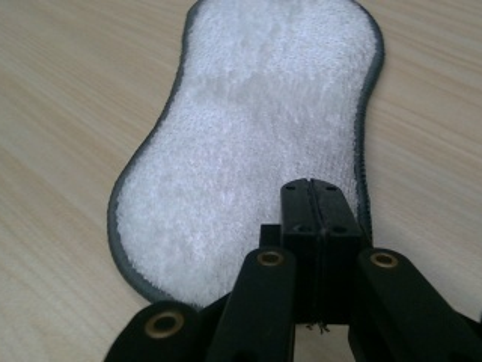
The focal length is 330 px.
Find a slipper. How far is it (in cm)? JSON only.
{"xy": [258, 127], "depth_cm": 15.2}
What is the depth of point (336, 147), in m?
0.145
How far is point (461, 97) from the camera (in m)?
0.152
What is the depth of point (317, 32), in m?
0.173
